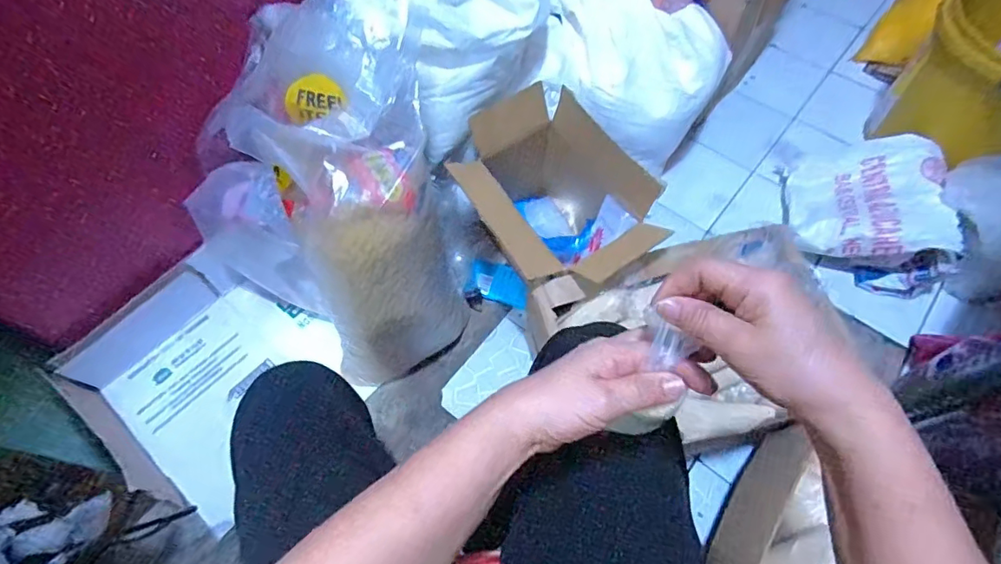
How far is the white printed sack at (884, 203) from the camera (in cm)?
101.8
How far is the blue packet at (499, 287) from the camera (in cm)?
102.8
